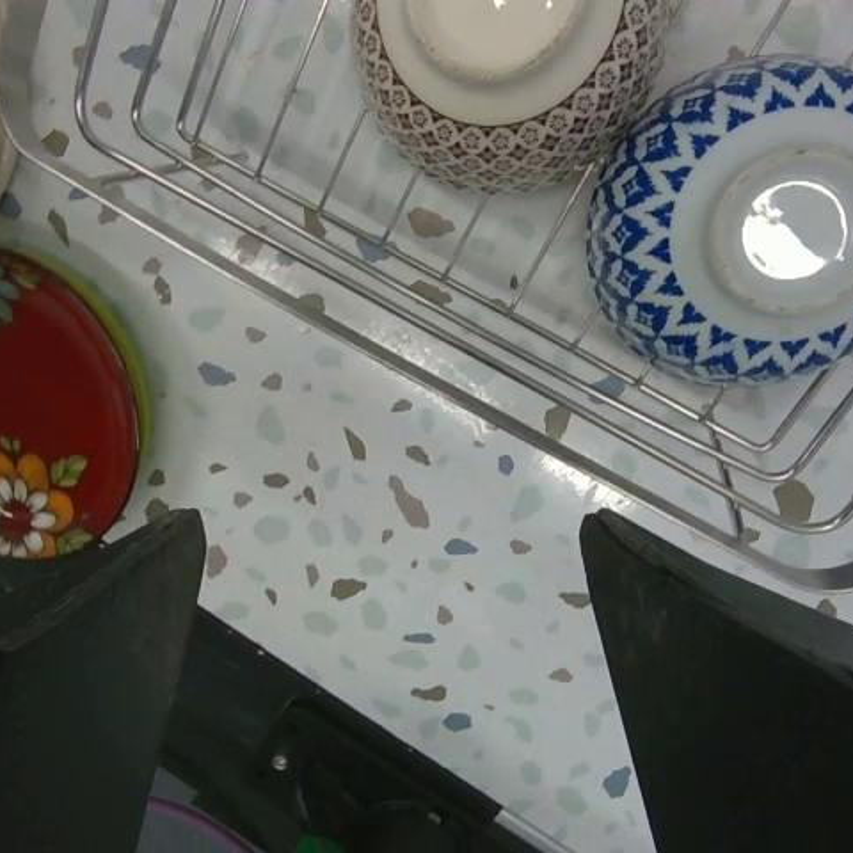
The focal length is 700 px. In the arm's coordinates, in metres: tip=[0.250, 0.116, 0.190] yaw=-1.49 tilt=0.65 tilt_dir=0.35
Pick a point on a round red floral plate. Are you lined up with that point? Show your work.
Round red floral plate: pixel (0, 398)
Spot straight below the gripper: (473, 377)
Offset right in the image ~ -0.239 m
Offset up in the image ~ -0.016 m
Image right, in the arm's axes = (cos(yaw), sin(yaw)) = (cos(-1.49), sin(-1.49)) = (0.081, -0.997)
Image up, in the arm's axes = (-sin(yaw), cos(yaw)) = (0.997, 0.081)
Move = offset right * image right + offset up * image up = -0.239 * (0.081, -0.997) + (-0.016) * (0.997, 0.081) = (-0.035, 0.237) m
Target = tip + move = (0.250, 0.116) + (-0.035, 0.237) = (0.215, 0.353) m
Distance to move = sqrt((-0.035)**2 + 0.237**2) = 0.240 m
Lined up (within 0.02 m)? 0.240 >= 0.02, so no
